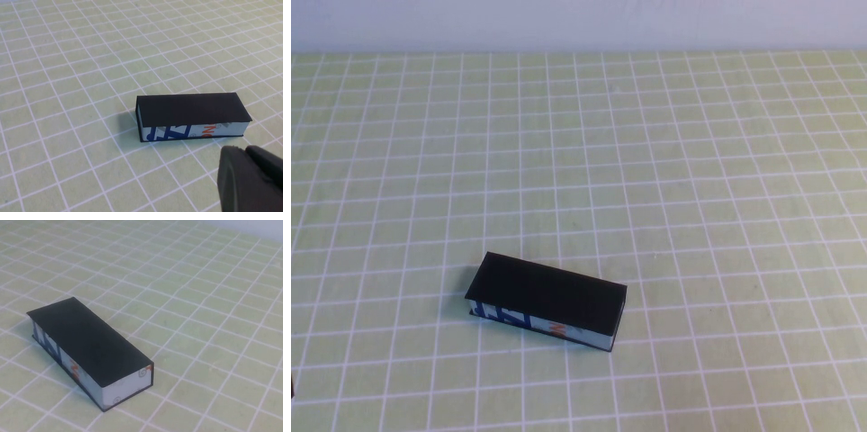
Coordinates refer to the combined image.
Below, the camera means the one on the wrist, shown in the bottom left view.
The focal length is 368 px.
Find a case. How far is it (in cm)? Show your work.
Pixel: (91, 349)
Opposite edges: (66, 371), (111, 328)
Span in pixels = sqrt((111 - 66)**2 + (371 - 328)**2) = 62 px
True span ~ 7.2 cm
Distance = focal length * true span / span in pixels = 368 * 7.2 / 62 = 42.7 cm
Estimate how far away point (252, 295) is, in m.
0.60
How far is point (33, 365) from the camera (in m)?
0.44
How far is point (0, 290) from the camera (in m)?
0.57
